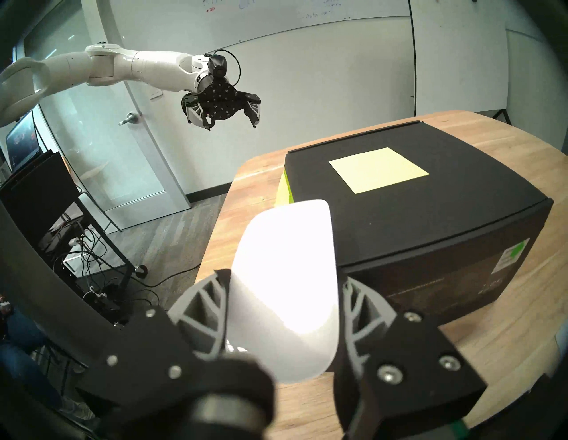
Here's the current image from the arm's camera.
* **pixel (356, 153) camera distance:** 0.256 metres
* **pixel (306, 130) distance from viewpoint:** 1.940 metres
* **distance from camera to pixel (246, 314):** 0.092 metres
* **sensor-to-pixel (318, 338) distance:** 0.080 metres
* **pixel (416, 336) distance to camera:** 0.062 metres
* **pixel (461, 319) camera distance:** 0.211 metres
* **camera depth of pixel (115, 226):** 2.170 metres
